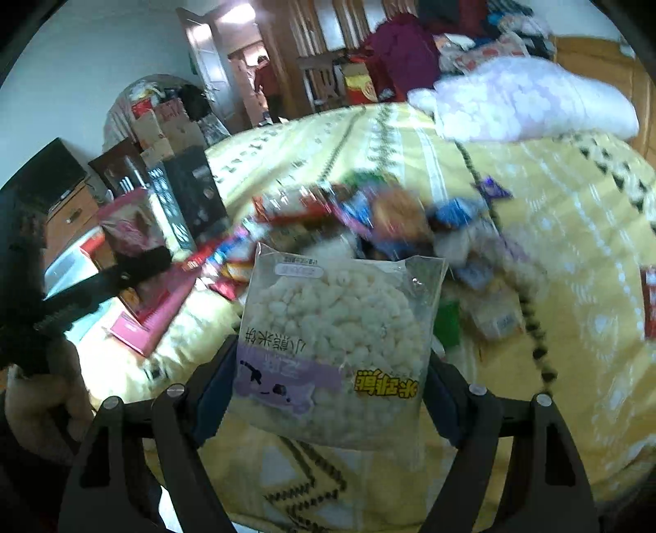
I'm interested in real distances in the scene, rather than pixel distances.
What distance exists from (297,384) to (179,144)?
6.627ft

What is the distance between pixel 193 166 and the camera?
379 millimetres

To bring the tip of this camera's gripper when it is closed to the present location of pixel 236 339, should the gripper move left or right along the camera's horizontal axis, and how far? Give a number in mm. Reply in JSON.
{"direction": "left", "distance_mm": 40}

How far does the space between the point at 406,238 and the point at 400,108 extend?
987 millimetres

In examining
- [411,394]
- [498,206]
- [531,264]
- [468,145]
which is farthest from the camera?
[468,145]

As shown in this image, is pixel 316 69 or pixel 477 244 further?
pixel 316 69

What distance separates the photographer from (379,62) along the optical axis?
3.728ft

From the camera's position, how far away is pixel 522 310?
0.666 feet

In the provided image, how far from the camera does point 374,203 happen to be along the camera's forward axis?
25.4 cm

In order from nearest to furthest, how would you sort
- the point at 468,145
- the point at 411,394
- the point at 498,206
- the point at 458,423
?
the point at 458,423, the point at 411,394, the point at 498,206, the point at 468,145

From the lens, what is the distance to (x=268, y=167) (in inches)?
26.62

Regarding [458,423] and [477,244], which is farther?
[477,244]

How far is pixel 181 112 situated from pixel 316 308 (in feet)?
7.43

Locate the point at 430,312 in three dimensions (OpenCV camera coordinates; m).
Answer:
(0.040, 0.015, 0.090)

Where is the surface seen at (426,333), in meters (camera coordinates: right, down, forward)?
(0.038, 0.023, 0.088)

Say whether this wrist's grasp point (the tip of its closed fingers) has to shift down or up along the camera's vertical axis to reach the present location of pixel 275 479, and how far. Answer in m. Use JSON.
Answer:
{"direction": "down", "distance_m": 0.125}

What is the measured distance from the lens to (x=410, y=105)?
2.916ft

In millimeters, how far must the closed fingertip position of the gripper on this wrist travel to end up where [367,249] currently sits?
166

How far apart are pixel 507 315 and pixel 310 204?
251 millimetres

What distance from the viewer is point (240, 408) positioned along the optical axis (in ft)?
0.29

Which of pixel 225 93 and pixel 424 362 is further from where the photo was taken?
pixel 225 93

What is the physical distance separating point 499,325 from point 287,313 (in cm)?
20.1

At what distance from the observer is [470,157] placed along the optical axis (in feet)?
1.54

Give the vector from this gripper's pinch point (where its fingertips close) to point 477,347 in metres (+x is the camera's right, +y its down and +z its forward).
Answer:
(0.135, 0.031, 0.061)

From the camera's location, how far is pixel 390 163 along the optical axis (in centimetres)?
52.5

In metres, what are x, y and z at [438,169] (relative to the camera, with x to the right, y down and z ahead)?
(0.234, -0.216, 0.459)

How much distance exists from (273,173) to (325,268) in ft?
1.98
